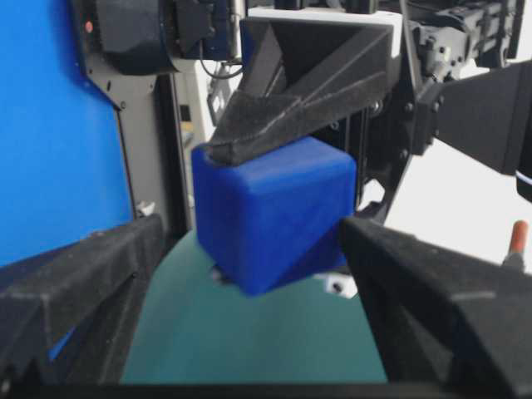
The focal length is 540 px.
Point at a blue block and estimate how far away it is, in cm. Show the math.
Location: (270, 211)
Opposite edges: (196, 223), (353, 210)
Apparent size = sqrt((353 - 196)^2 + (223 - 210)^2) = 158 px
Real size ≈ 5.3 cm
Depth = focal length * real size / apparent size = 540 * 5.3 / 158 = 18.1 cm
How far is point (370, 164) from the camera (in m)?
0.263
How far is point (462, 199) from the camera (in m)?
2.716
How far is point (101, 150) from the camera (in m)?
0.633
